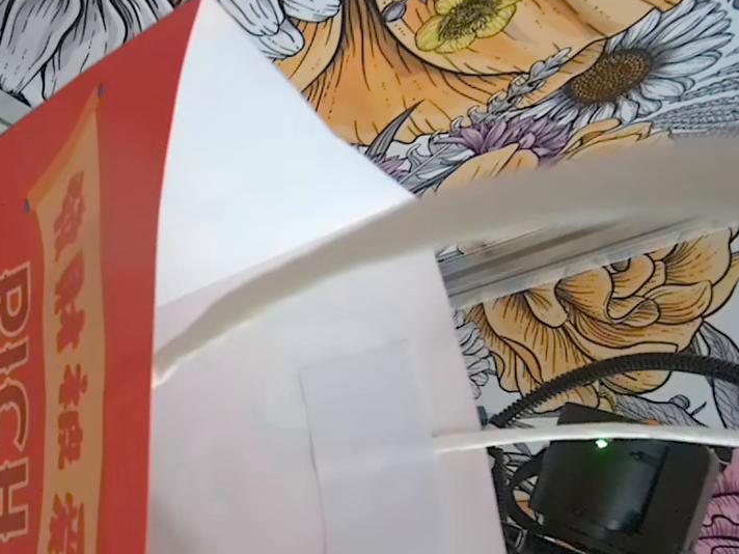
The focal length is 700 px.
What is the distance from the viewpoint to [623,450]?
15.79 inches

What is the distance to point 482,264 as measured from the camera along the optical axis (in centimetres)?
84.4

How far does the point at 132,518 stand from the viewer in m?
0.086

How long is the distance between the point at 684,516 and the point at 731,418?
374 mm

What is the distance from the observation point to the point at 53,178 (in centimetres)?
12.1

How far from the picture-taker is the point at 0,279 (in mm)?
119

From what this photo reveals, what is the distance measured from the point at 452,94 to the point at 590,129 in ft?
0.448

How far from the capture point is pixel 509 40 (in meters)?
0.557

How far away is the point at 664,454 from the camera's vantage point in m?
0.399

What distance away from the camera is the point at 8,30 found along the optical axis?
0.426 m

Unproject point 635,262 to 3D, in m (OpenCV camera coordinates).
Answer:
(0.236, -0.005, 0.808)

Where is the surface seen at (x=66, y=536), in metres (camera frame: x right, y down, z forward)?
(-0.042, 0.035, 0.091)

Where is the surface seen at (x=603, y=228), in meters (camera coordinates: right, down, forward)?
(0.207, -0.037, 0.807)

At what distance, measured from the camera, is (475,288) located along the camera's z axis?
0.855 meters

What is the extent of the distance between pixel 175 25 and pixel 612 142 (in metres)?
0.619

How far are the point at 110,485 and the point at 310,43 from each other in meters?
0.450
